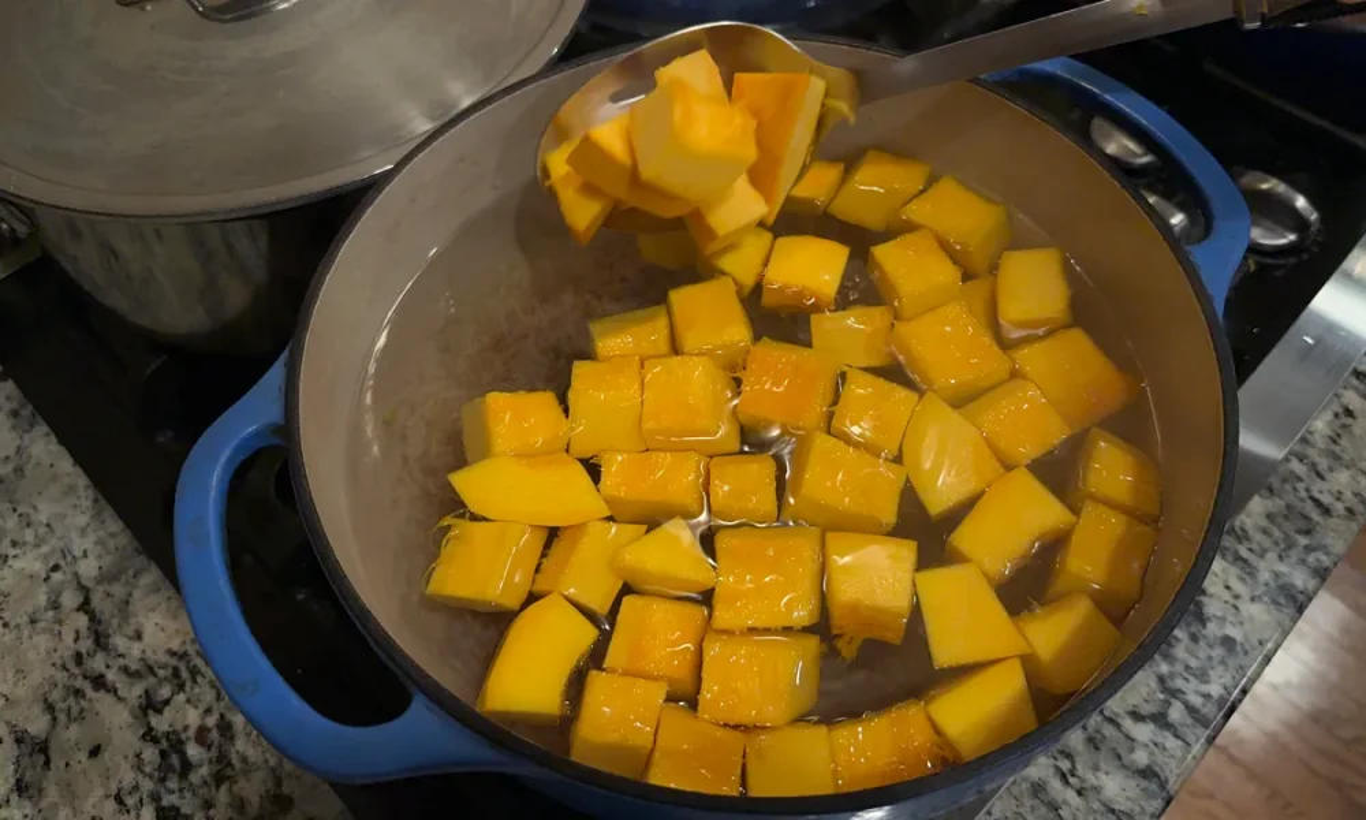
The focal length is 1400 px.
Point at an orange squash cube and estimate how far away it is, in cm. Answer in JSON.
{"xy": [779, 127], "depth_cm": 48.9}
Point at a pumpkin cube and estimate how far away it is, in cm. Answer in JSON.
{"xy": [530, 489], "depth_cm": 49.0}
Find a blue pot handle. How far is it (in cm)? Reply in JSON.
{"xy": [249, 662], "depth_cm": 40.6}
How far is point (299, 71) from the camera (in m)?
0.481
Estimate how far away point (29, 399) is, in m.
0.551
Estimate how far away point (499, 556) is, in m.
0.474
